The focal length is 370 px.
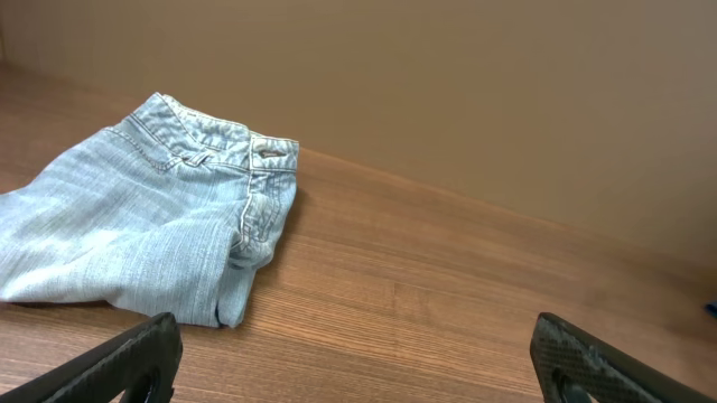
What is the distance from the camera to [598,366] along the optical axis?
0.07 meters

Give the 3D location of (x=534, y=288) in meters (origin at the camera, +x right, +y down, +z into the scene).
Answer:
(0.223, 0.109, 0.460)

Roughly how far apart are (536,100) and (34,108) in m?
0.70

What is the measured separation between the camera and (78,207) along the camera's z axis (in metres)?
0.30

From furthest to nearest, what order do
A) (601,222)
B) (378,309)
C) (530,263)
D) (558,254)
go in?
(601,222), (558,254), (530,263), (378,309)

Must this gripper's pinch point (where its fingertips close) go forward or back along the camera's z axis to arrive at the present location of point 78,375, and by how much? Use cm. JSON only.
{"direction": "back", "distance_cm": 3.3}

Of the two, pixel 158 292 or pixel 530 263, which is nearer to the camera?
pixel 158 292

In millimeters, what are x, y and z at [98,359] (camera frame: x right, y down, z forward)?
(-49, 30, 68)

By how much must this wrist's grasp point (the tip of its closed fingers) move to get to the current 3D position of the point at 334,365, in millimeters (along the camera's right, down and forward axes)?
(-18, 92, 185)

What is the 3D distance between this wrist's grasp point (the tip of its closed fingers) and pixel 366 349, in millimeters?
226

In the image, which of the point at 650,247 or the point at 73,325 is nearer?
the point at 73,325

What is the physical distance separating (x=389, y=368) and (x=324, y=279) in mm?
105

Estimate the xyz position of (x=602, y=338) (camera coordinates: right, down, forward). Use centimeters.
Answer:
(27.9, 15.6, 41.3)

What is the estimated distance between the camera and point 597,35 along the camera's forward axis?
50.4 centimetres

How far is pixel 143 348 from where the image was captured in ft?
0.26

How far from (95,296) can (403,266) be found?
286 mm

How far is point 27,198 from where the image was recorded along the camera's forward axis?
0.957ft

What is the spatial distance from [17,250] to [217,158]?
18.8 centimetres

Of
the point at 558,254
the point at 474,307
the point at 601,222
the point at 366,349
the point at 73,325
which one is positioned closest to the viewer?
the point at 73,325

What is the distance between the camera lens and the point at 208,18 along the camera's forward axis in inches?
20.39

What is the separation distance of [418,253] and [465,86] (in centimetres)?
27.5

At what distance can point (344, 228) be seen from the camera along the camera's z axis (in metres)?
0.44

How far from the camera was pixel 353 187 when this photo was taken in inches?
21.34

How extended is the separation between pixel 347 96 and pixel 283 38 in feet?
0.41

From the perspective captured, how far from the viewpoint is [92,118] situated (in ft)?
1.61

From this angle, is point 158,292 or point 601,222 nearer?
point 158,292

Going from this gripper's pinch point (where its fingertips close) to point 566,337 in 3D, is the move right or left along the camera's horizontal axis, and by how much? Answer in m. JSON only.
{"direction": "right", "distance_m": 0.047}
